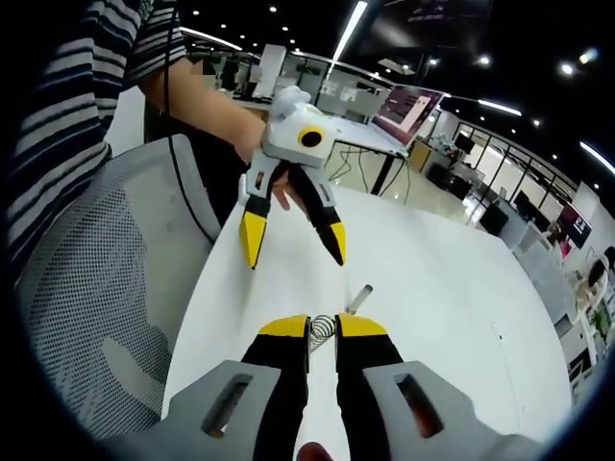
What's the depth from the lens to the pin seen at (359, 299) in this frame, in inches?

approximately 9.6 in

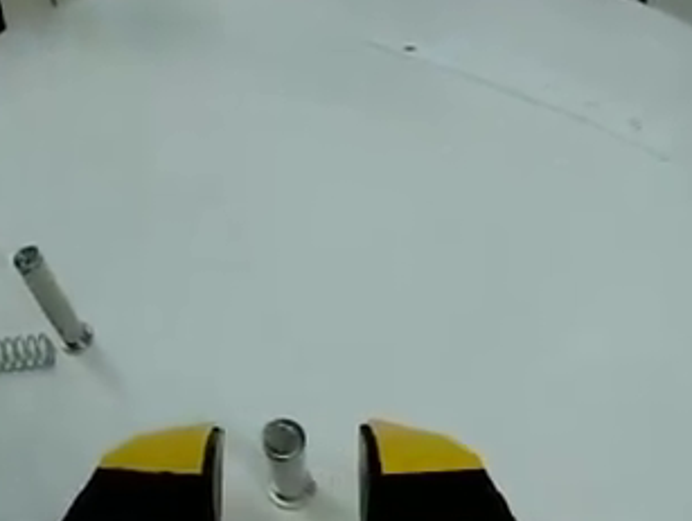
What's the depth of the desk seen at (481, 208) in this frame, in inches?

approximately 10.5 in

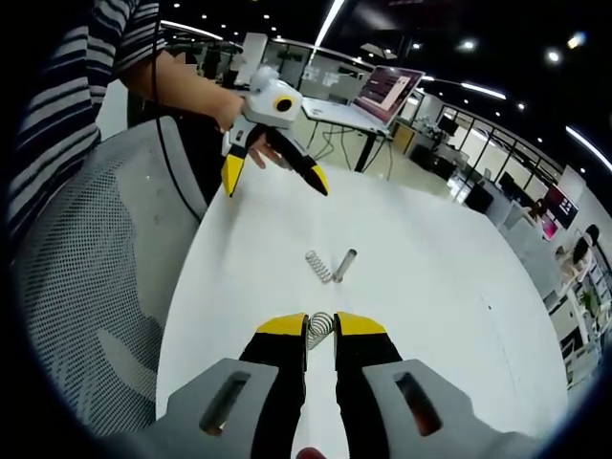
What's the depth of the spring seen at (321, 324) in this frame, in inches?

approximately 4.7 in

